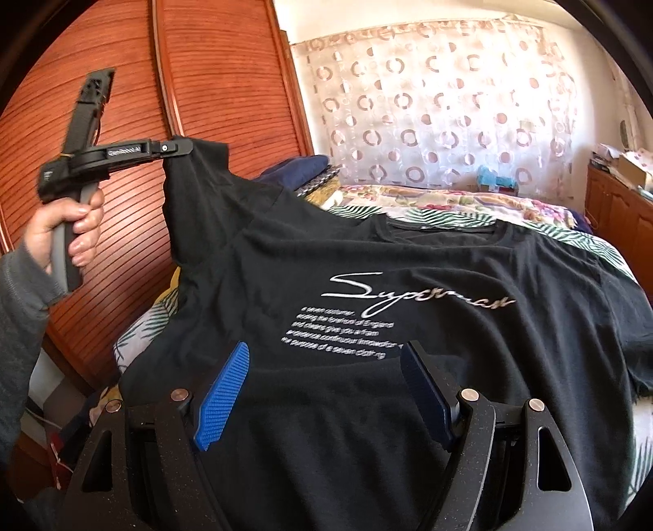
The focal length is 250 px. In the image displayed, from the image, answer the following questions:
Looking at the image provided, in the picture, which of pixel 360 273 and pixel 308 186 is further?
pixel 308 186

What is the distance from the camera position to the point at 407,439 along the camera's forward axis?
0.134m

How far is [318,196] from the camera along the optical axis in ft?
1.672

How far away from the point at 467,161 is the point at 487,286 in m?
1.828

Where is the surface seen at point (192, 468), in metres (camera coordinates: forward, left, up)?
(0.040, 0.030, -0.043)

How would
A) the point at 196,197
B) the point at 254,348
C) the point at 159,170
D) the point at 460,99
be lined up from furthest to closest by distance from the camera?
the point at 460,99, the point at 159,170, the point at 196,197, the point at 254,348

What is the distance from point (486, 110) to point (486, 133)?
18.6cm

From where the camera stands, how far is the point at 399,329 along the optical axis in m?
0.216

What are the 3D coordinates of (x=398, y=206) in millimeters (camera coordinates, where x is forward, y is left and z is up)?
(1108, -335, 341)

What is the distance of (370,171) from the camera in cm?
200.7

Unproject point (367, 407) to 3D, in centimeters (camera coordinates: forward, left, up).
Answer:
(16.1, -2.9, -8.9)

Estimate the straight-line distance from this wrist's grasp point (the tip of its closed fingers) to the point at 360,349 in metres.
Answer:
0.086

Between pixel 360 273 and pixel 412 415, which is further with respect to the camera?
pixel 360 273

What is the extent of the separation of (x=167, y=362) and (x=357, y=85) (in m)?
2.177

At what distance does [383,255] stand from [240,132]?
3.013 feet

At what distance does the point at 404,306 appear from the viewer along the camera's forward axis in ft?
0.778

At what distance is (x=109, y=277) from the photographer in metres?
0.582

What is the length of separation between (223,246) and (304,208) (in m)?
0.156

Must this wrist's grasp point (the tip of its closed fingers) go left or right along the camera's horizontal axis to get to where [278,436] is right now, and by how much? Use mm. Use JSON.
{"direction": "left", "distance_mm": 34}

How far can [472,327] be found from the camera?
19.2cm

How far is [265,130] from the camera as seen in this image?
99.2 centimetres

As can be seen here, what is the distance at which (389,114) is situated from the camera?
1630mm

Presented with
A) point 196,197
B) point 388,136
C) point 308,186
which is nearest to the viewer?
point 196,197

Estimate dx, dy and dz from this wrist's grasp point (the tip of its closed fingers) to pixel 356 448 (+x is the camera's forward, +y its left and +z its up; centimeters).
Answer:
(0.8, -1.9, -7.1)

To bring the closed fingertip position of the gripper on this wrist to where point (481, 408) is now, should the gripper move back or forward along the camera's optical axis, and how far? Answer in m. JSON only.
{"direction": "back", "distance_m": 0.070}

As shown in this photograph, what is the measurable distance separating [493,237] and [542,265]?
8.4cm

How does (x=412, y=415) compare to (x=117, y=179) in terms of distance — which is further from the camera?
(x=117, y=179)
